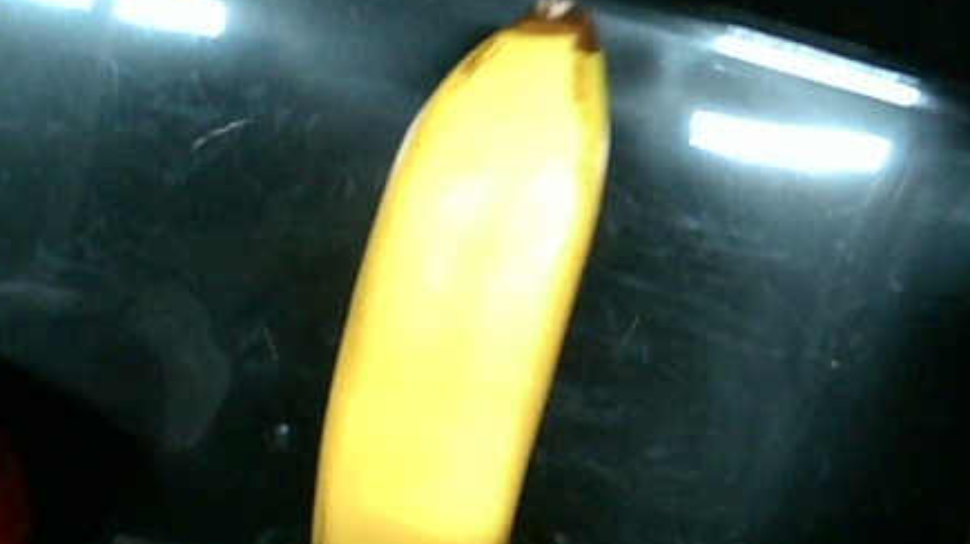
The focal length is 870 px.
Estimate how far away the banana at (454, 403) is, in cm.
13.7
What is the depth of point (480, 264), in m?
0.13
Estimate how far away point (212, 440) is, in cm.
18.7
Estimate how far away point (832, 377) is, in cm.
18.3
